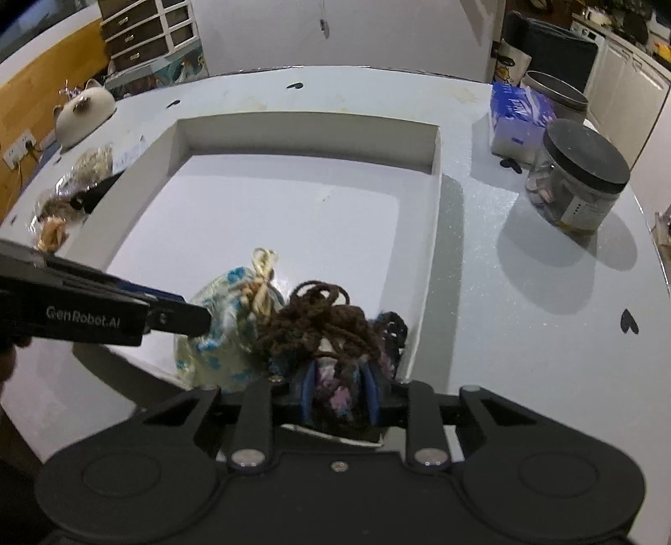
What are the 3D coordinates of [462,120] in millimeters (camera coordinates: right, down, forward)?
(158, -223, 343)

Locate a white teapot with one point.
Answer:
(84, 111)

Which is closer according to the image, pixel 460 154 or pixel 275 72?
pixel 460 154

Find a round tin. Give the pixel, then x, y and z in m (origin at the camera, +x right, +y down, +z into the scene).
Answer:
(558, 94), at (0.296, -0.267, 0.283)

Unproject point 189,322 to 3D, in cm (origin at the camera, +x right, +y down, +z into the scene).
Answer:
(-8.2, 1.7, 15.4)

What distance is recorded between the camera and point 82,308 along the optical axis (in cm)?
8.3

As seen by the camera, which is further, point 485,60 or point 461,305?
point 485,60

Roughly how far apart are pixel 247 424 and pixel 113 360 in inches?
8.81

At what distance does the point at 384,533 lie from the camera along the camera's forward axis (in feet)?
0.131

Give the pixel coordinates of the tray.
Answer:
(432, 235)

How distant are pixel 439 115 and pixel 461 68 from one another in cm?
79.6

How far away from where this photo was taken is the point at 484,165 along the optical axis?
29.4 centimetres

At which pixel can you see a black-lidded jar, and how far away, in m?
(579, 176), 0.193 m

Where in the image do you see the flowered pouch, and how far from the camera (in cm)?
(227, 331), 16.2 cm

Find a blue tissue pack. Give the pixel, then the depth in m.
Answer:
(520,113), 0.256 m

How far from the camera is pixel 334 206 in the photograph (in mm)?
270

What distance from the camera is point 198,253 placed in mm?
257

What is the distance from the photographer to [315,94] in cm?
40.0

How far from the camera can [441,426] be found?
7.3cm

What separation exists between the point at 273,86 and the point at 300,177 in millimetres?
276

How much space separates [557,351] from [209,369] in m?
0.239

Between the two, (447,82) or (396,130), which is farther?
(447,82)

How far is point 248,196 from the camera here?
28.7 cm
